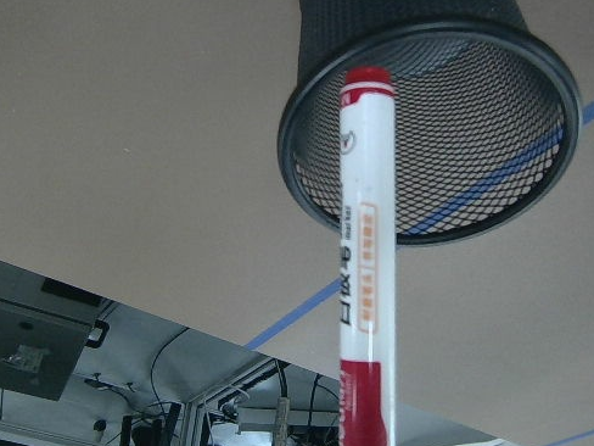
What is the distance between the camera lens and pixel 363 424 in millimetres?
127

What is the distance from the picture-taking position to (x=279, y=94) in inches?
11.47

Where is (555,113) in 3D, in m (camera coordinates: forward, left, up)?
(0.166, -0.078, 0.033)

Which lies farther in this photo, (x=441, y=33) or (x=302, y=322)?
(x=302, y=322)

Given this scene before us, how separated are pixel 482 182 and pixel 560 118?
4.3 centimetres

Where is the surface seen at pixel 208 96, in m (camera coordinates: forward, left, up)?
(0.295, 0.046, 0.066)

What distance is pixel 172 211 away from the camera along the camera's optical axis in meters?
0.372

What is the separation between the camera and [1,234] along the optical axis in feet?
1.305

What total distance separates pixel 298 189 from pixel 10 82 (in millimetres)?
190

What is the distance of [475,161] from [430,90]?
0.040 meters

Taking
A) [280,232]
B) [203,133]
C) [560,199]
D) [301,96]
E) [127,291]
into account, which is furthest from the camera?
[127,291]

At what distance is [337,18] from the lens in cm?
16.3

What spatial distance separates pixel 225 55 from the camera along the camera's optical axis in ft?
0.898

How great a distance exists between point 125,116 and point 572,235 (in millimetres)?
290

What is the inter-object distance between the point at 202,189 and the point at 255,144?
2.09 inches

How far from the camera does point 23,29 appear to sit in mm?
267

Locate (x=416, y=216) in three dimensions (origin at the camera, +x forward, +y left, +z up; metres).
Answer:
(0.214, -0.046, 0.003)

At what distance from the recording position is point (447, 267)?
0.407 m

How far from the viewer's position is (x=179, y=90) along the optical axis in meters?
0.292

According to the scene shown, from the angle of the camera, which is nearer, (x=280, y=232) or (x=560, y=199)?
(x=560, y=199)

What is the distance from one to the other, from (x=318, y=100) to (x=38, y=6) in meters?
0.159

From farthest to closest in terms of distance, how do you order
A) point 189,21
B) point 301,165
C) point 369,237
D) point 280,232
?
point 280,232
point 189,21
point 301,165
point 369,237

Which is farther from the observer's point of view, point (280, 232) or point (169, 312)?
point (169, 312)
